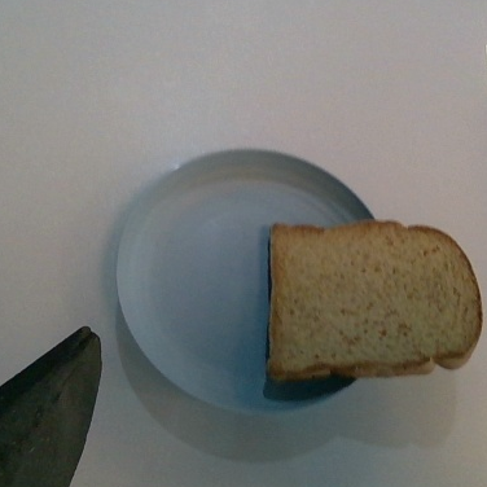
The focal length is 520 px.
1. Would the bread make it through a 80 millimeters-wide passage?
No
